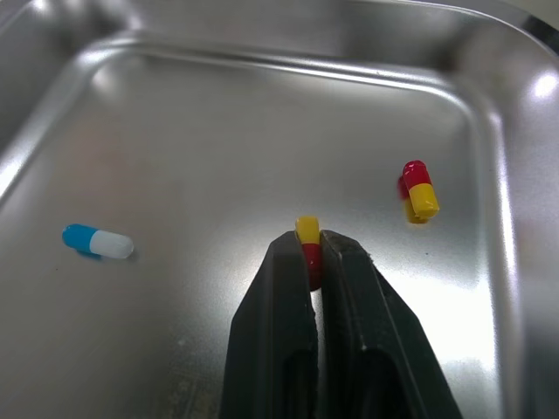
Once the picture is rotated 180 degrees, which would have the smaller top-origin y pixel value, the blue-white capsule located at (80,237) or the red-yellow capsule located at (414,174)?

The blue-white capsule

Sliding the red-yellow capsule located at (414,174) toward the blue-white capsule located at (80,237)? Push it right or left, as the camera sees it?

Left

If the red-yellow capsule located at (414,174) is struck on the side facing toward the blue-white capsule located at (80,237), which way does it get knocked from the camera's view, left or right?

Right

If this image were a map with north pointing down, which of the red-yellow capsule located at (414,174) or the blue-white capsule located at (80,237) would lie further north?

The blue-white capsule

